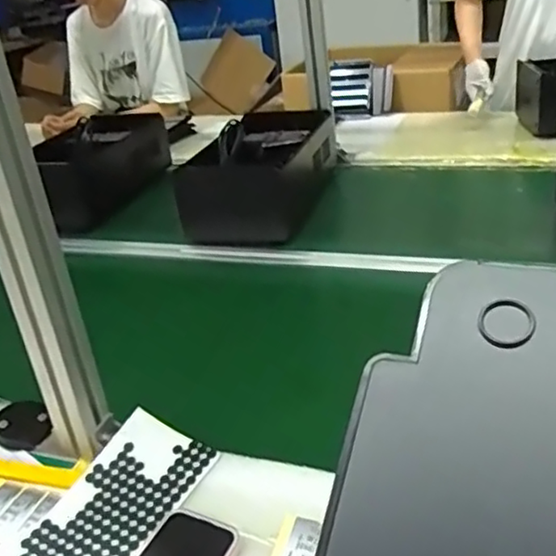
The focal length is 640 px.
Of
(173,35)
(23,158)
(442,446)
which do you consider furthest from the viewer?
(173,35)

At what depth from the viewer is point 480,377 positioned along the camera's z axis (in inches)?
5.56

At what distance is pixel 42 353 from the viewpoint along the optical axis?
63.1 centimetres

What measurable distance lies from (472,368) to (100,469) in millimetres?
576

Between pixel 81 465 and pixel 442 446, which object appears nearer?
pixel 442 446

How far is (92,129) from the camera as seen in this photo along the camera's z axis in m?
1.365

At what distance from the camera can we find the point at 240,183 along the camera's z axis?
1.100m

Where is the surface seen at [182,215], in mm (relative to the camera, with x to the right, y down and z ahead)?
(-167, -110, 1123)

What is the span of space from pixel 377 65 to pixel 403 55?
0.088 meters

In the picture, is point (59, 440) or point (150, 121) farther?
point (150, 121)

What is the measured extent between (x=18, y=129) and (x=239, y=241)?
602 mm

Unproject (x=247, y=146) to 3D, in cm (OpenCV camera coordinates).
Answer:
(-5.7, -24.8, 120.2)

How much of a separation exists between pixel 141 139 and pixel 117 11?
692 millimetres

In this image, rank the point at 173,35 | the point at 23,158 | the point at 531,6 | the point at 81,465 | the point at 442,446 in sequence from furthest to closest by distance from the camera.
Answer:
the point at 173,35, the point at 531,6, the point at 81,465, the point at 23,158, the point at 442,446

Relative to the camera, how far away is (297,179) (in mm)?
1063

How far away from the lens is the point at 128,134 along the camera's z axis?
138.6cm

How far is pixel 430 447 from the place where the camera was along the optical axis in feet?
0.447

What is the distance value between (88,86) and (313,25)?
97.3cm

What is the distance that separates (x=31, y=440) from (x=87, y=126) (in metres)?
0.808

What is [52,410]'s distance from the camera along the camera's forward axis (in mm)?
660

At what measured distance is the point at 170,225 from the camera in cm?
112.9

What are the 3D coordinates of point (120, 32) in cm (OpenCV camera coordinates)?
(-46.1, -71.6, 184.1)

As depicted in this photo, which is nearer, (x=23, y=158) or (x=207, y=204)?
(x=23, y=158)
